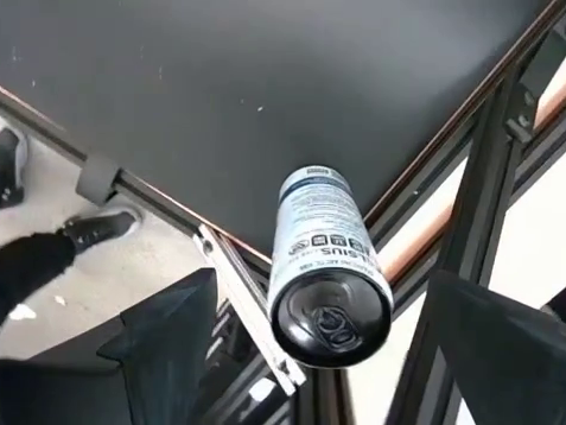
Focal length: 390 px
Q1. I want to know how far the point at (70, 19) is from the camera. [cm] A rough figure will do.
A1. 27 centimeters

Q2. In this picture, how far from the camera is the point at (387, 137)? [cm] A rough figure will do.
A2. 29 centimeters

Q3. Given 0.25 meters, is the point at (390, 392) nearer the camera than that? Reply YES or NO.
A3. NO

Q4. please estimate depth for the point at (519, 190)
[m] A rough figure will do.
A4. 0.29 meters

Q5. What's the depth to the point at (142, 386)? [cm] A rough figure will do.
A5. 6 centimeters

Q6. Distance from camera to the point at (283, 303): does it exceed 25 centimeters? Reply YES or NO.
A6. NO

